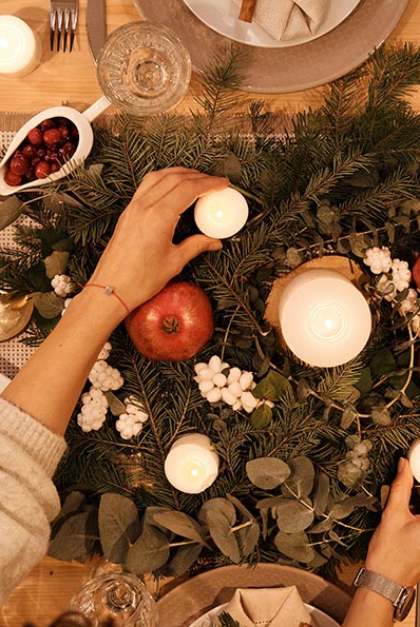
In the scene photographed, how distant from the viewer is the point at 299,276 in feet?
2.54

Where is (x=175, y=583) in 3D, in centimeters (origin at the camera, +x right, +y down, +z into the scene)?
(-5, 36, 92)

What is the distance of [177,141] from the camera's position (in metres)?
0.83

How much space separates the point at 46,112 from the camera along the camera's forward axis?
880mm

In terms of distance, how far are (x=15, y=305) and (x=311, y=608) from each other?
547 millimetres

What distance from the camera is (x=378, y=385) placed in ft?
2.72

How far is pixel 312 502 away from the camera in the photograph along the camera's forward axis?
0.82 m

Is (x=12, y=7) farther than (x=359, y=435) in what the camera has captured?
Yes

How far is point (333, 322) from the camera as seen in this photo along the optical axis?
0.70 metres

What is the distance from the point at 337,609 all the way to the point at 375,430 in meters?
0.24

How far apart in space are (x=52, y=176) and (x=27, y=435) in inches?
12.6

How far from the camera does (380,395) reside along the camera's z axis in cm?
83

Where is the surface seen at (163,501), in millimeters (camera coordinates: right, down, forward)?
(-59, 237, 873)

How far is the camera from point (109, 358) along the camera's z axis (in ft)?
2.81

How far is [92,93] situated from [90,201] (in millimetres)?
213

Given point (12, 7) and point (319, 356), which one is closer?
point (319, 356)

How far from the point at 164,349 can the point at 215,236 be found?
14cm

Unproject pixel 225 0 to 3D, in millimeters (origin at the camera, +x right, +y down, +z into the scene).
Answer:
(20, -414, 921)

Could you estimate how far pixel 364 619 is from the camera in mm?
799

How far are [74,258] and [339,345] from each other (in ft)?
1.13

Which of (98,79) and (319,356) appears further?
(98,79)
